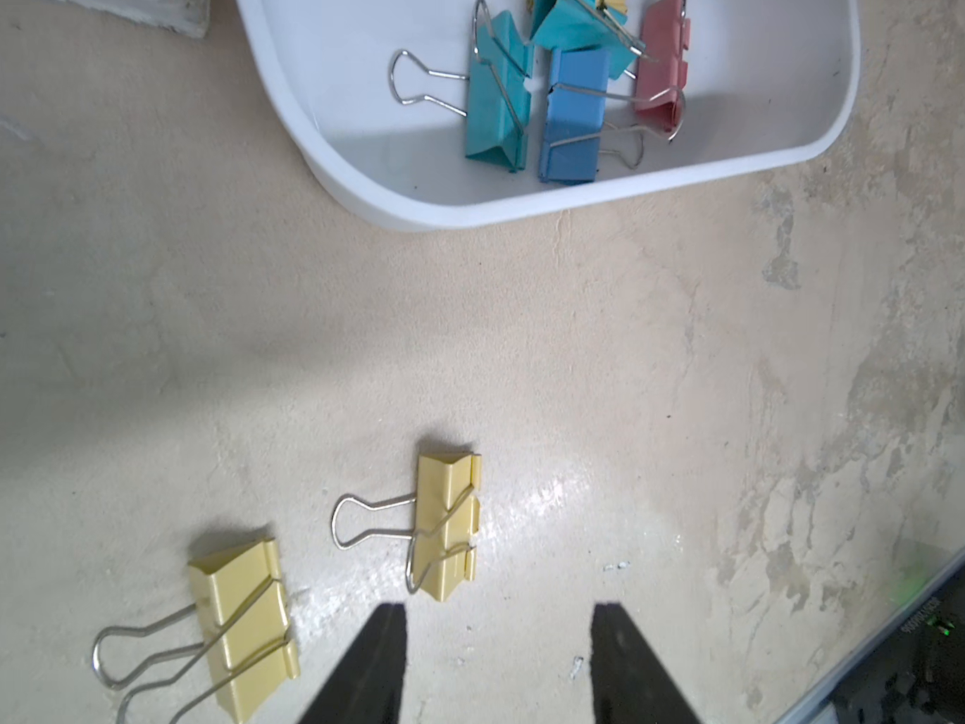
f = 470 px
Forward gap along the approach axis between gripper tips and the blue clip at (x=503, y=55)?
(a) 161mm (b) 77mm
a
what correction lines the end effector up with the blue clip at (x=503, y=55)? horizontal and vertical
(a) 1mm to the right, 104mm up (b) 1mm to the right, 104mm down
a
